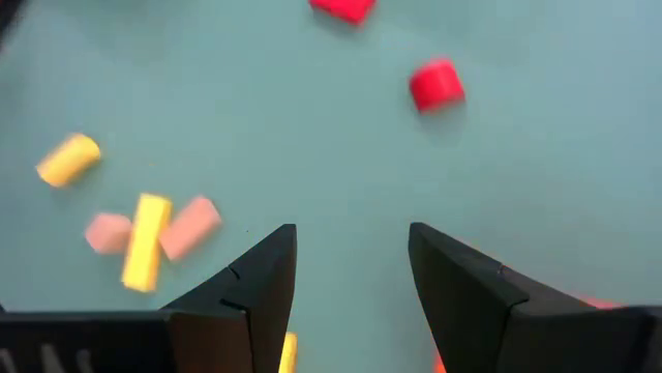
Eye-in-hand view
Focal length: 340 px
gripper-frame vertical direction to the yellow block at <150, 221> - Down.
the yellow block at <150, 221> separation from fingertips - 0.294 m.
